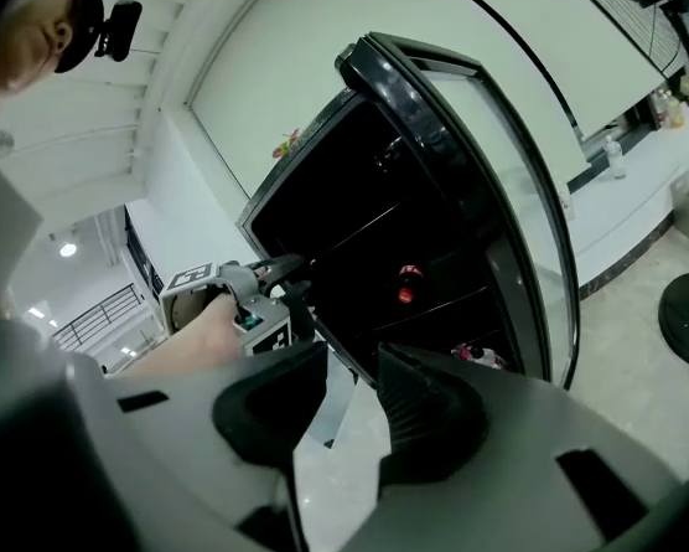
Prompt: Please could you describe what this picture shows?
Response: A wide-angle view past a gripper's dark jaws shows an open black cabinet with a few red items inside, while a hand holds a second gripper near its opening.

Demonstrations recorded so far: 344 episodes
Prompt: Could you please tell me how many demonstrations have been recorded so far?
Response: So far, 344 episodes have been recorded.

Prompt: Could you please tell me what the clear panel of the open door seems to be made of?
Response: Glass or clear plastic

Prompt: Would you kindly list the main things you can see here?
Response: There is an open black cabinet with red items inside, gripper jaws, a hand holding another gripper, part of a person's face, bottles on a ledge and a white wall.

Prompt: Which lies at the greater depth: the spot at (408, 293) or the point at (288, 320)?
Response: spot at (408, 293)

